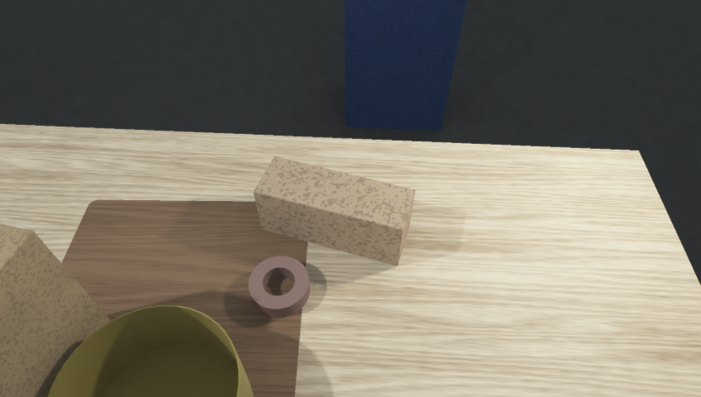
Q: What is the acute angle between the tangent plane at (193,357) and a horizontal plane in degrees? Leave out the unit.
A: 0
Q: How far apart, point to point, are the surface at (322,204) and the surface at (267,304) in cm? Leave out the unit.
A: 11
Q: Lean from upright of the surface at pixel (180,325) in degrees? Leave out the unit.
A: 0
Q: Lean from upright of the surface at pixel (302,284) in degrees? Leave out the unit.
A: 90
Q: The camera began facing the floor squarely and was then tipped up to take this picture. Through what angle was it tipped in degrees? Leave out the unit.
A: 40
